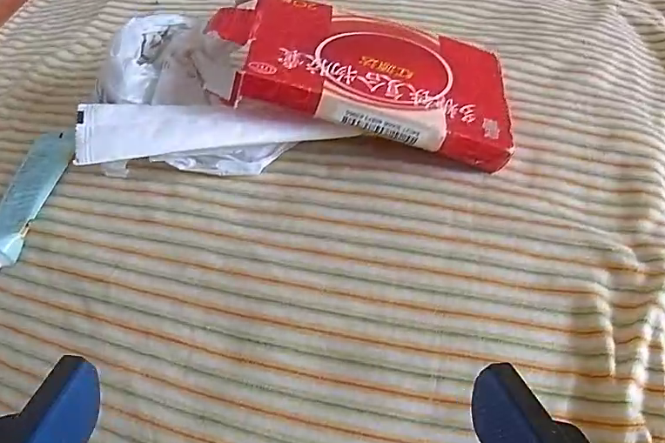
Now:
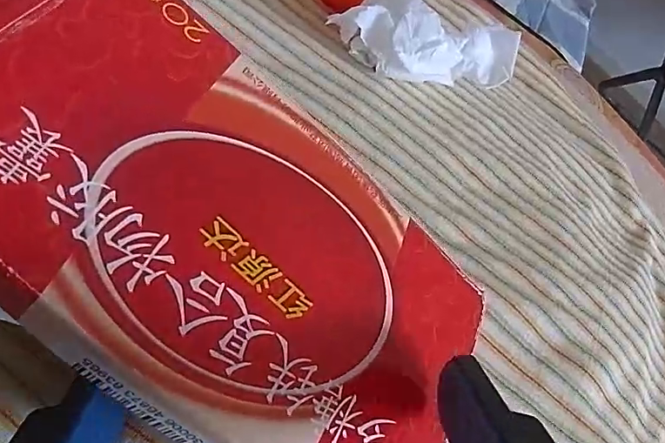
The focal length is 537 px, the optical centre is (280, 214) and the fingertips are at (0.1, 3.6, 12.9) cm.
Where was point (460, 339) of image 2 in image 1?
[491, 71]
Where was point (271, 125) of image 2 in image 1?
[361, 24]
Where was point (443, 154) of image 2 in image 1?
[451, 13]
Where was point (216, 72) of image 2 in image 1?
[329, 15]
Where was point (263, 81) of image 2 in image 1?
[347, 12]
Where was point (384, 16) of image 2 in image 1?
out of view
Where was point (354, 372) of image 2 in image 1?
[445, 90]
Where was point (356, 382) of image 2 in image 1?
[449, 93]
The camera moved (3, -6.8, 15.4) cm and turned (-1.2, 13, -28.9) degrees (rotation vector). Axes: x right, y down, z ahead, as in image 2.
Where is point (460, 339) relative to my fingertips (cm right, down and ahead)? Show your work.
Same point in image 1: (491, 71)
Lens distortion: noticeable, but triangulation still works here
With the camera's turn undone = (491, 71) rotated by (1.2, -13, 28.9) degrees = (406, 153)
Shift in y = 153 - 339 = -186 px
Pixels from centre = 153 - 214 = -61 px
Depth = (focal length × move down - pixels from centre × move ahead) / shift = (537 × (-6.8) - (-61) × 15.4) / (-186) = (-3651.6 - (-939.4)) / (-186) = -2712.2 / (-186) = 14.6 cm
Right of the camera ≈ 5.2 cm
Down from the camera ≈ 3.6 cm
Offset = (right, down, depth) - fingertips = (5.2, 3.6, 14.6) - (0.1, 3.6, 12.9) = (5.1, 0.0, 1.7) cm
Would closing now pinch that exact spot? no
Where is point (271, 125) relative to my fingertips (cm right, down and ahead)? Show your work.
Same point in image 1: (361, 24)
Lens distortion: too large to triangulate
Depth ≈ 11.8 cm
Right of the camera = (x - centre x) × depth / focal length = (271 - 280) × 11.8 / 537 = -0.2 cm
Down from the camera = (y - centre y) × depth / focal length = (125 - 214) × 11.8 / 537 = -2.0 cm
Offset = (right, down, depth) - fingertips = (-0.2, -2.0, 11.8) - (0.1, 3.6, 12.9) = (-0.3, -5.6, -1.1) cm
Would closing now pinch that exact spot? no
